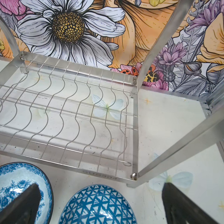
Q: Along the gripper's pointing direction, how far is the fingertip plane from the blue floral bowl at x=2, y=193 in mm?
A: 75 mm
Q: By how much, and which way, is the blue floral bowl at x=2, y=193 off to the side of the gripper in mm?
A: 163 mm to the left
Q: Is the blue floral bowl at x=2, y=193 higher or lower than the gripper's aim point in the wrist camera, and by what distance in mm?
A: 112 mm down
